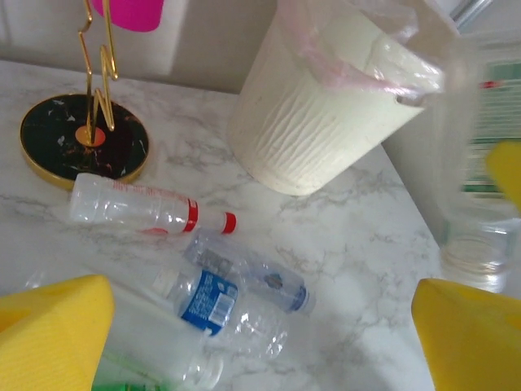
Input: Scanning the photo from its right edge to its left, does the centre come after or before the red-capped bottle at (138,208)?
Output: before
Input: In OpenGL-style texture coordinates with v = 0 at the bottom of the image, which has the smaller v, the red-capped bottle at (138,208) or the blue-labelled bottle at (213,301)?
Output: the blue-labelled bottle
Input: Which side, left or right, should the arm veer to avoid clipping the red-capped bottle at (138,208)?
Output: right
